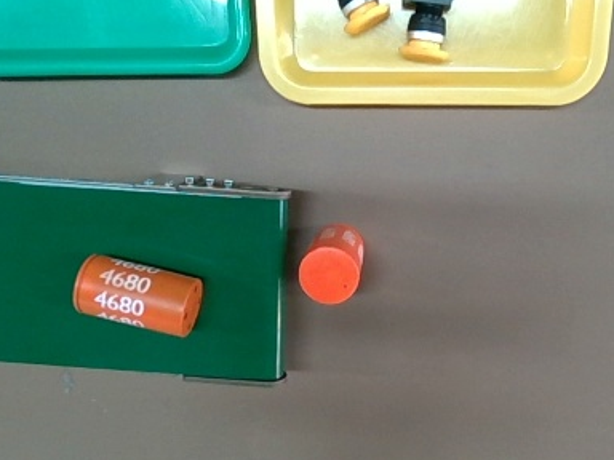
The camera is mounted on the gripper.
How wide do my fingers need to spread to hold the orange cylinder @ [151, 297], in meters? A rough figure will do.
~0.05 m
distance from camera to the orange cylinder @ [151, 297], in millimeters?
~458 mm
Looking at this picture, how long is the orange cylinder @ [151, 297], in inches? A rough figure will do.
~4 in
